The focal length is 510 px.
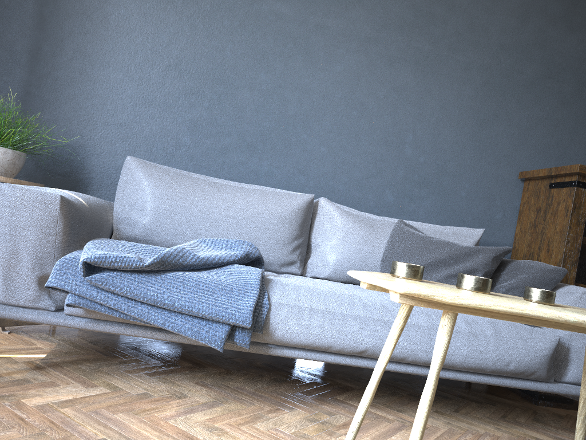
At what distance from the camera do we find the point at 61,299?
161 centimetres

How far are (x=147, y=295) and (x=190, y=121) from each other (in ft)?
4.05

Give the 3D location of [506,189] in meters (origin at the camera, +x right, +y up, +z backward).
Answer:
(1.20, 0.22, -2.85)

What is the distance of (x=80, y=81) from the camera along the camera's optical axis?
7.89 feet

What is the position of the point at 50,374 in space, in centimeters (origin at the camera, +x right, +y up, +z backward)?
(-79, -48, -165)

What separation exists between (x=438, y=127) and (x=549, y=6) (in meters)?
0.98

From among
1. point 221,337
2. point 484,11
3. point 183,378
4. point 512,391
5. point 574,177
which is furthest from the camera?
point 484,11

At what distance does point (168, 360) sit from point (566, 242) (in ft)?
6.32

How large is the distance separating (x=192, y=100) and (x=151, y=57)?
28cm

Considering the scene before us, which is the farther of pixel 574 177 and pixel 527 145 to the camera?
pixel 527 145

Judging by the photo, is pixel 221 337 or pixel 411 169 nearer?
pixel 221 337

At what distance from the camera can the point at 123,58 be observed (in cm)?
244

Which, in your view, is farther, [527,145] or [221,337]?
[527,145]

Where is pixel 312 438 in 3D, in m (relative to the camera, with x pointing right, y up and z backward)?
(0.06, -0.63, -1.53)

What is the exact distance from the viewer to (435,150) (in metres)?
2.76

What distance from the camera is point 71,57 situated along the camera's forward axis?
239cm

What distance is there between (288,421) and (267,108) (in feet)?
5.10

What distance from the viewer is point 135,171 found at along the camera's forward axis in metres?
2.14

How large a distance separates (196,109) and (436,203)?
4.49 ft

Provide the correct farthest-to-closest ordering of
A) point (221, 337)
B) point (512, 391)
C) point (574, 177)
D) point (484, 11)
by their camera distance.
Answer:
point (484, 11) → point (512, 391) → point (574, 177) → point (221, 337)

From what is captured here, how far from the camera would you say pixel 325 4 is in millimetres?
2624

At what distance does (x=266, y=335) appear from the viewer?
1.63 m

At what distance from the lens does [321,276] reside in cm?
228
